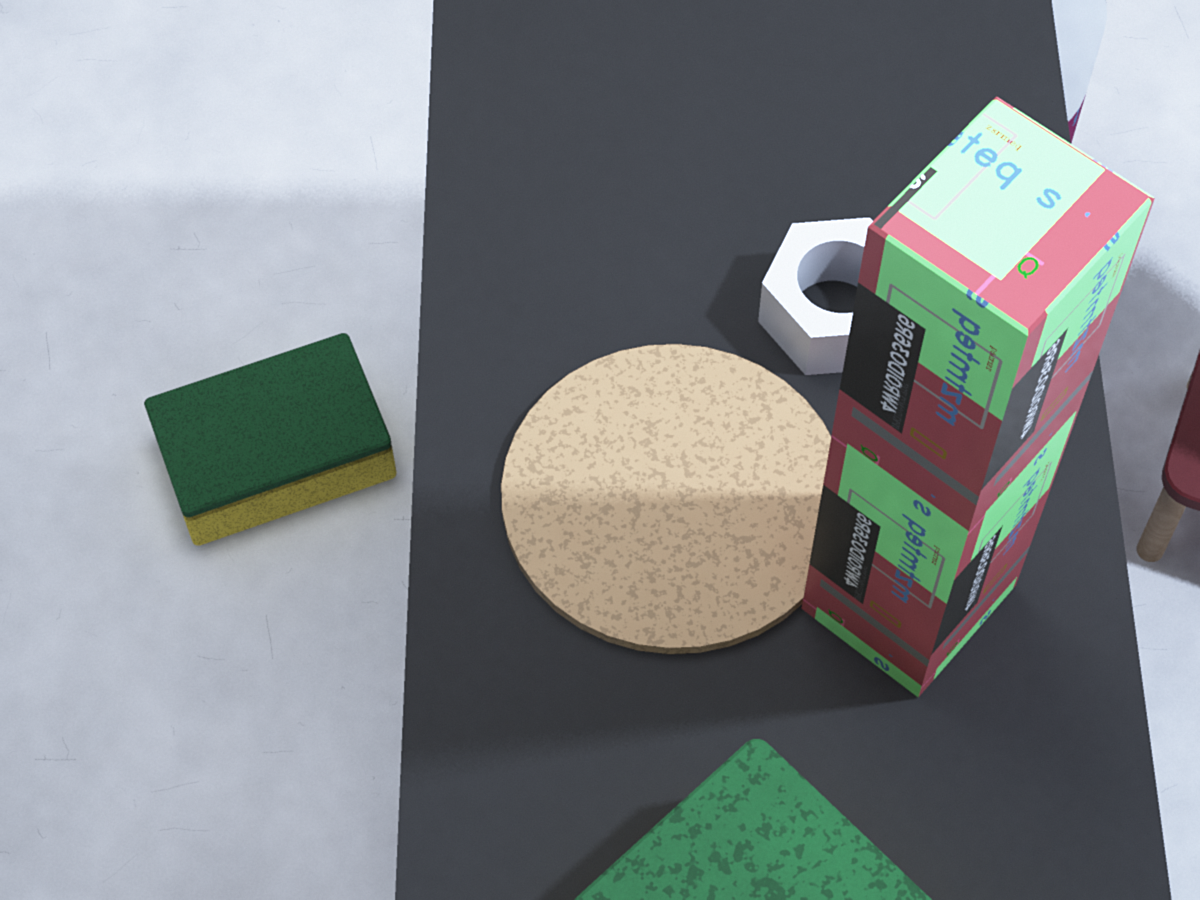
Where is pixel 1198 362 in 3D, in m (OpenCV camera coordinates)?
(0.236, -0.034, 0.881)

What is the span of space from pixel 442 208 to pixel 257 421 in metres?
0.267

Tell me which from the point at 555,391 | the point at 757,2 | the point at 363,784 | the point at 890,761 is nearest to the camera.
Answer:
the point at 890,761

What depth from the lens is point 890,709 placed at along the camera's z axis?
58.6cm

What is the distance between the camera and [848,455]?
0.519 metres

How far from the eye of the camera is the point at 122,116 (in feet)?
3.363

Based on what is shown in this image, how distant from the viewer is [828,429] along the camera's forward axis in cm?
62.8

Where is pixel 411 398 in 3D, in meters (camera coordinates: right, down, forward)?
(-0.080, -0.022, 0.950)

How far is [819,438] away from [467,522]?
0.100 metres

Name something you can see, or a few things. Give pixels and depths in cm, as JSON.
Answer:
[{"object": "sponge", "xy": [271, 438], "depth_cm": 90.5}]

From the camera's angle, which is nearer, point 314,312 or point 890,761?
point 890,761

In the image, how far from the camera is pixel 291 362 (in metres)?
0.922

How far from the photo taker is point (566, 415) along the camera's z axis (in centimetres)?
62.6

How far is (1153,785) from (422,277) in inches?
9.85

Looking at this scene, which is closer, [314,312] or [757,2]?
[757,2]

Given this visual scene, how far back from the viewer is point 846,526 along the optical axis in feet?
1.791

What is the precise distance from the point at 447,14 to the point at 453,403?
142 millimetres

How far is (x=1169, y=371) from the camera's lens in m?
0.956
